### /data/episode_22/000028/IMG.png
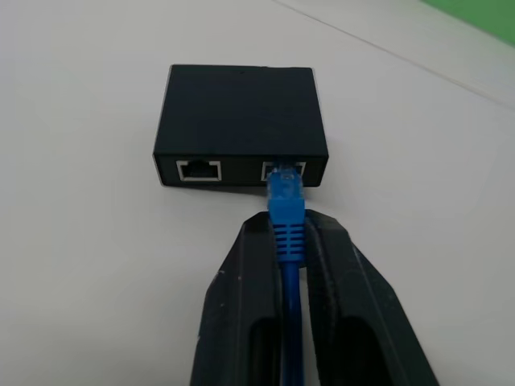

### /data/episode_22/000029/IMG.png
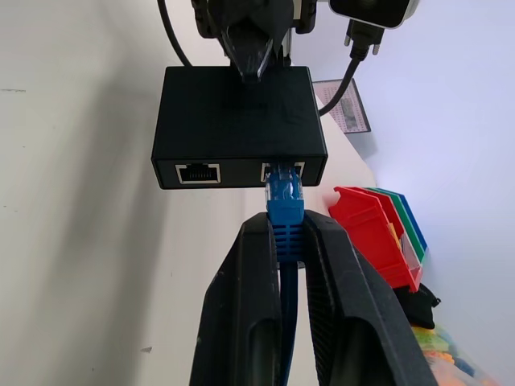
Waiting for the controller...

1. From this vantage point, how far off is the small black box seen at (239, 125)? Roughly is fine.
~12 centimetres.
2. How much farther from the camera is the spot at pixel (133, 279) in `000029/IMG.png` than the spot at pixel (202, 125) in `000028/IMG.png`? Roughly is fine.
8 centimetres.
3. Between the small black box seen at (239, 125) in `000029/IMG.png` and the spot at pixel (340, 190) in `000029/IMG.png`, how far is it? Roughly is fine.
~42 centimetres.
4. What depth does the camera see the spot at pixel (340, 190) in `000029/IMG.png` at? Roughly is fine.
~51 centimetres.
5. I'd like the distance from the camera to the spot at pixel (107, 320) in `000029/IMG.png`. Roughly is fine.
~16 centimetres.
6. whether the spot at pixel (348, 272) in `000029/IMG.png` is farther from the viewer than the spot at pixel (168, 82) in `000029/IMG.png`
No.
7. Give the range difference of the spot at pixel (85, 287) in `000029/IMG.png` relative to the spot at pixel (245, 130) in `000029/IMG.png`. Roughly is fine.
~4 centimetres.
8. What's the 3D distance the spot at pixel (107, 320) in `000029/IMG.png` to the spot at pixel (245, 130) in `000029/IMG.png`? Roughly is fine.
~12 centimetres.
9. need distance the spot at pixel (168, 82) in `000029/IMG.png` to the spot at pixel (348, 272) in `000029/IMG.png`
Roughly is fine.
~10 centimetres.
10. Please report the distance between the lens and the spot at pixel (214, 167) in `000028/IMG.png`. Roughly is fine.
~10 centimetres.
